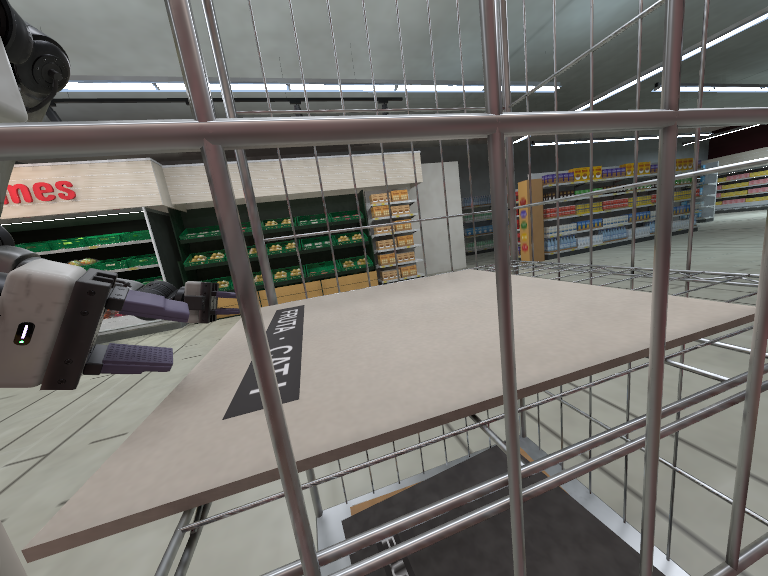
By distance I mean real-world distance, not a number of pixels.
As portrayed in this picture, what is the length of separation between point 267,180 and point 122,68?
203.7 centimetres

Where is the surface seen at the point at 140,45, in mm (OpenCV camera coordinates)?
(-2846, -2834, 3170)

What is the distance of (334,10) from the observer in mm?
3063

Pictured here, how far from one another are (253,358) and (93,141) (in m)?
0.066

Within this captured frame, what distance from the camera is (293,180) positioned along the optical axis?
4.666m

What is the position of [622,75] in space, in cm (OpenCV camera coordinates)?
(490.4, -436.9, 557.6)

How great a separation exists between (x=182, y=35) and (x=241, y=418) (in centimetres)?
23.2

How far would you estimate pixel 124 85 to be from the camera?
2975mm

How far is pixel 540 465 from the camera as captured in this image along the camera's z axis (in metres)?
0.149

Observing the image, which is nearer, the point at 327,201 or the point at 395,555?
the point at 395,555

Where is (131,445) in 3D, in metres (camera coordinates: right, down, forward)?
(-0.187, 0.117, 0.201)

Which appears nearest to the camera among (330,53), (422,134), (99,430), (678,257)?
(422,134)

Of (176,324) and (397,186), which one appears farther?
(397,186)

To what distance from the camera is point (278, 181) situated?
4604 millimetres

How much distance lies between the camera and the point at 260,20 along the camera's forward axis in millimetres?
3058

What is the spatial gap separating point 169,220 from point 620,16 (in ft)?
24.653

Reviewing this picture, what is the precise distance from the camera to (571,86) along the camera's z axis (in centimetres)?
575.0

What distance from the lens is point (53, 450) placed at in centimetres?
163.7

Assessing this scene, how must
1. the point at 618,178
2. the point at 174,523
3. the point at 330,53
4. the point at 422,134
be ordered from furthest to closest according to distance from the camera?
the point at 618,178 → the point at 330,53 → the point at 174,523 → the point at 422,134

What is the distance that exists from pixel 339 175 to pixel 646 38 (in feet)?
18.008

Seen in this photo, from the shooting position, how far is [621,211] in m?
6.886

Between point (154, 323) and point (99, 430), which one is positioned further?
point (154, 323)

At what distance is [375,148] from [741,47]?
24.838 feet
